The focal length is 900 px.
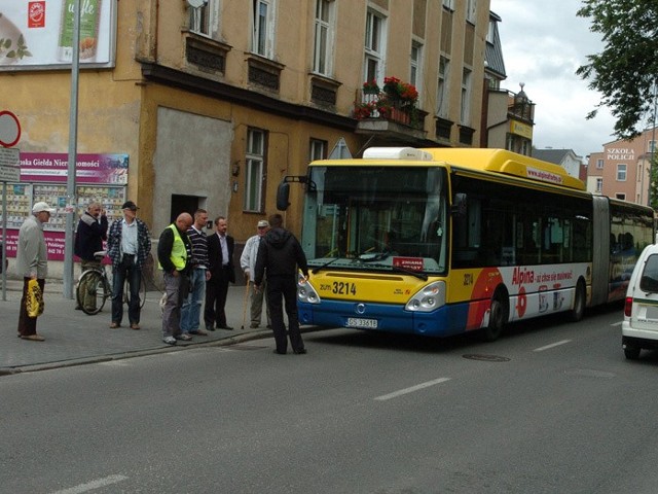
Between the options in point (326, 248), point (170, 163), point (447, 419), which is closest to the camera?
point (447, 419)

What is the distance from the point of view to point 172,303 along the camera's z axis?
490 inches

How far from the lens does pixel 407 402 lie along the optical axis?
890 cm

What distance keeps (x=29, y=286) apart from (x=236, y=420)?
4852mm

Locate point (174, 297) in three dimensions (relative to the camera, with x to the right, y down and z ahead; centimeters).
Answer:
(-215, 71, 1244)

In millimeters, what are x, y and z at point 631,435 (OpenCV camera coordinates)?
(2650, 1651, 7832)

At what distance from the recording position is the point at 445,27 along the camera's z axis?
1323 inches

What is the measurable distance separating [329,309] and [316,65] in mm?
13382

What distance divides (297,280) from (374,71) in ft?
54.0

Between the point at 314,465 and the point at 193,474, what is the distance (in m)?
0.88

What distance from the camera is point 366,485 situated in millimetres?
5875

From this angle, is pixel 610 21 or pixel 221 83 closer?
pixel 221 83

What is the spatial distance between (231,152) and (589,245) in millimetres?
8686

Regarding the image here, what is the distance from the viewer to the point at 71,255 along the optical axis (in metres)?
16.4

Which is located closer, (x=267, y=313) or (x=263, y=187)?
(x=267, y=313)

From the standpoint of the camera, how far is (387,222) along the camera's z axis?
1292 centimetres

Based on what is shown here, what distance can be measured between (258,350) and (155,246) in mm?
7098

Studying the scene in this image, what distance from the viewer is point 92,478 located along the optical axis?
5770 mm

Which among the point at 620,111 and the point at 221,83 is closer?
the point at 221,83

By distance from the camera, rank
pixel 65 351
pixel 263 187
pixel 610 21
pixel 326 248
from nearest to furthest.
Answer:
pixel 65 351 → pixel 326 248 → pixel 263 187 → pixel 610 21

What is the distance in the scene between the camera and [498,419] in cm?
827

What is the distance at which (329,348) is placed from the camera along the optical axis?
1316cm

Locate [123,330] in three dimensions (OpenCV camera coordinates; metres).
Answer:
(-3.05, 1.25, 13.30)
